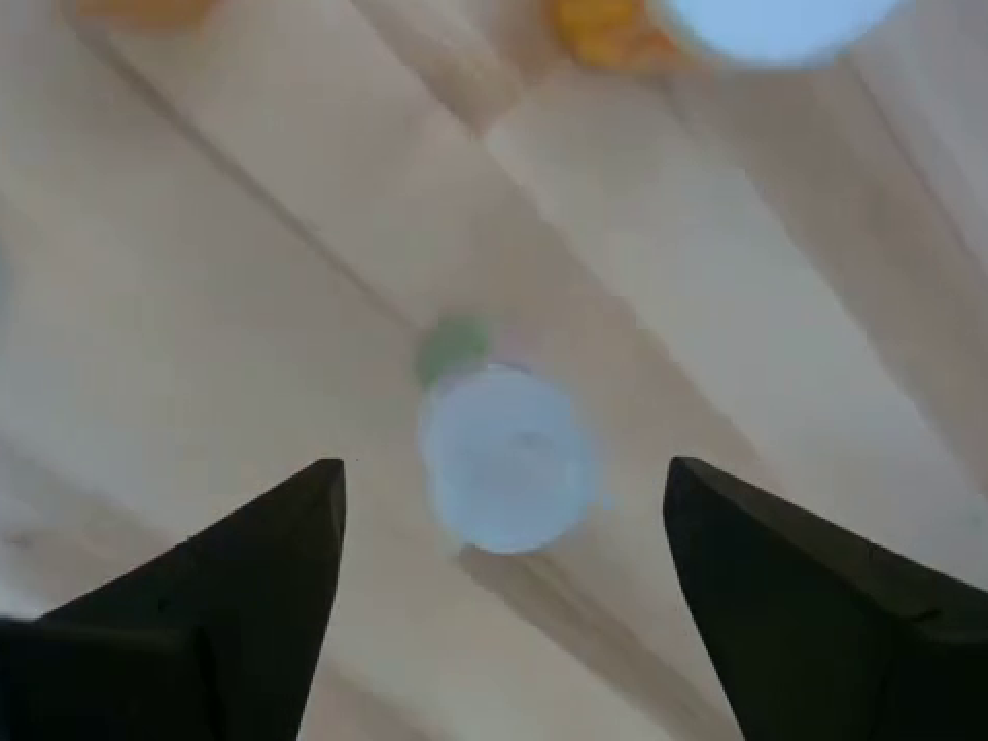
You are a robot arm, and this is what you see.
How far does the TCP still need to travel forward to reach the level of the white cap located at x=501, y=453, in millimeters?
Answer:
13mm
